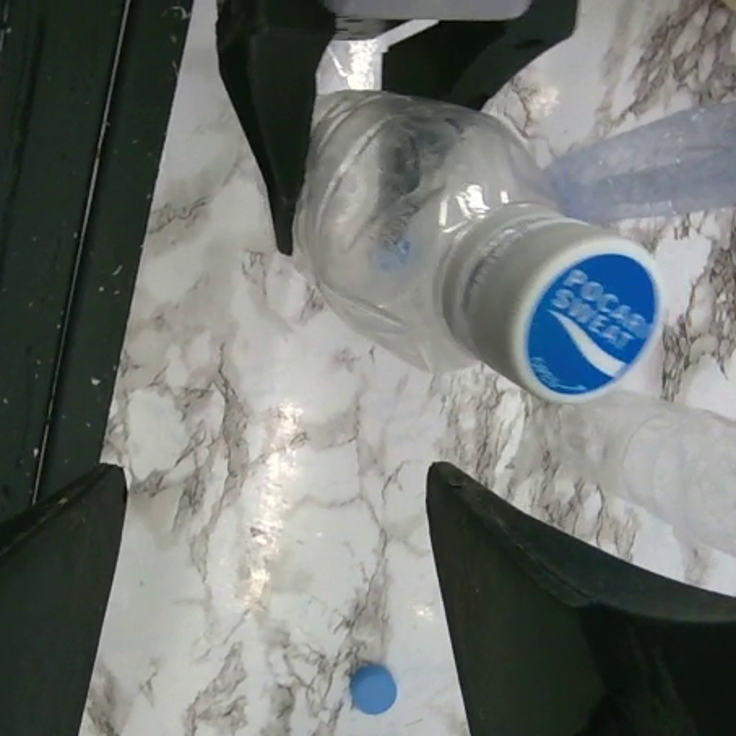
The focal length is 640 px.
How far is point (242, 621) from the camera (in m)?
0.44
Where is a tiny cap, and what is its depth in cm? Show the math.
Pixel: (372, 686)
Opposite edges: (372, 663), (372, 714)
Size in the image = 714 - 663 = 51 px
Actual size: about 3.5 cm
Distance = focal length * actual size / size in the image = 640 * 3.5 / 51 = 43.9 cm
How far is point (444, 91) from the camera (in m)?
0.20
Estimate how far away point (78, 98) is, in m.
0.38
